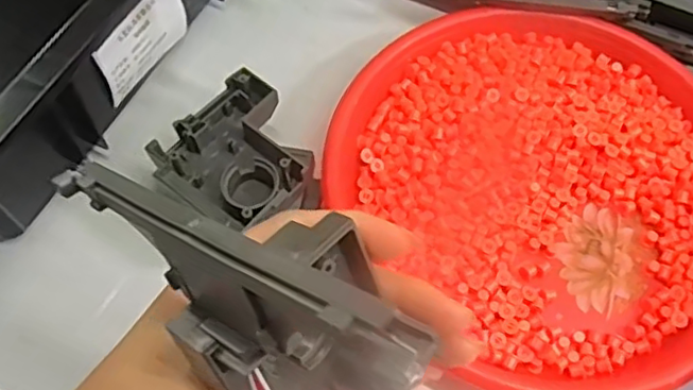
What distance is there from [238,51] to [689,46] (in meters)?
0.307

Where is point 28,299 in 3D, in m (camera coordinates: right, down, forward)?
(-0.172, 0.056, 0.366)

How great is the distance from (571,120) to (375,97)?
4.97 inches

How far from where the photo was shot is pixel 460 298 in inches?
13.89

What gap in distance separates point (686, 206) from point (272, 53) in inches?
11.43

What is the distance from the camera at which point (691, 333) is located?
338 millimetres

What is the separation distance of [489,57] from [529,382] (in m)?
0.208

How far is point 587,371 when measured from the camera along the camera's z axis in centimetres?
33.4

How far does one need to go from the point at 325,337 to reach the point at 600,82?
0.301 metres

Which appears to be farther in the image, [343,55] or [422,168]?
[343,55]

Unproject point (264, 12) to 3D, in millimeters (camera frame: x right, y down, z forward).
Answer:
(-57, -132, 465)

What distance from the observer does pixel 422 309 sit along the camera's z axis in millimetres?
204

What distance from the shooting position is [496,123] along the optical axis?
15.49 inches

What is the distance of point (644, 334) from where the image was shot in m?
0.345

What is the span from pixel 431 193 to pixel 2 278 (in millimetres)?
244

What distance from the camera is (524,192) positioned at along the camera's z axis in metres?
0.377

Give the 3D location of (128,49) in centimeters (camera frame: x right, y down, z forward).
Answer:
(-12.5, -8.5, 38.2)

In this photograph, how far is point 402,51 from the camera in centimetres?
41.0

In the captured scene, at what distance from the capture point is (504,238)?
36.6 centimetres
